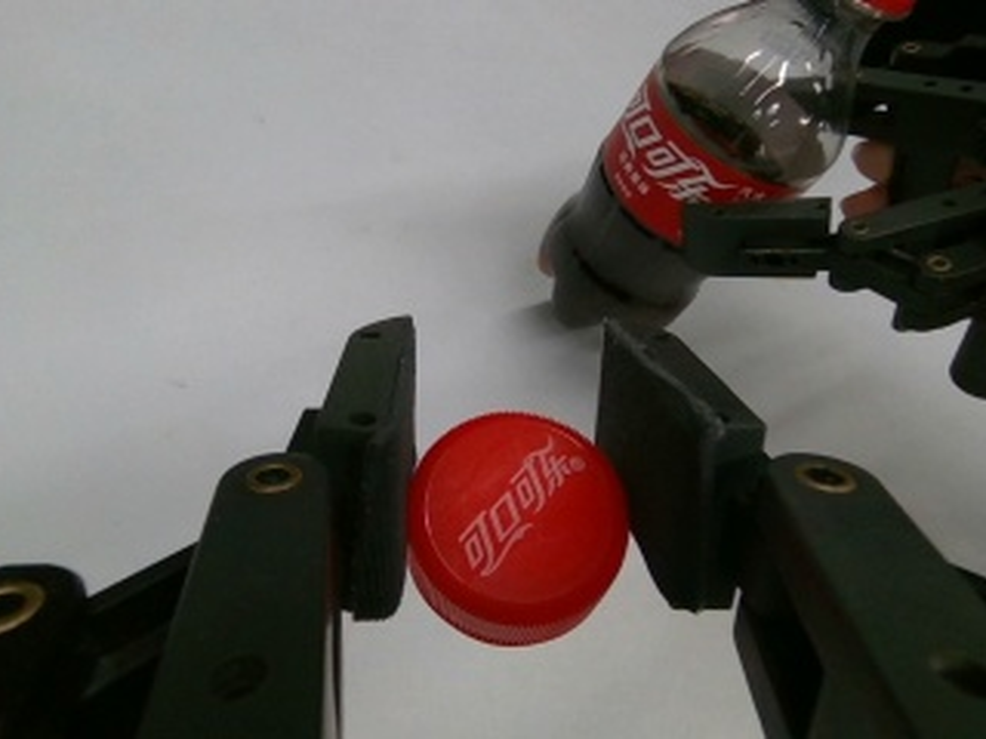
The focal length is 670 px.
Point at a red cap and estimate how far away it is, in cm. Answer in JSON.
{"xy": [519, 531], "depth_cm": 8.8}
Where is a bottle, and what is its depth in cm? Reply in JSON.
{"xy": [728, 133], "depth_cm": 19.9}
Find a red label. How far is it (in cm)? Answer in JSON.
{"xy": [664, 173], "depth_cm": 21.3}
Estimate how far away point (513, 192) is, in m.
0.331
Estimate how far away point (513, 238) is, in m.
0.316
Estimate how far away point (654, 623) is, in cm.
24.8
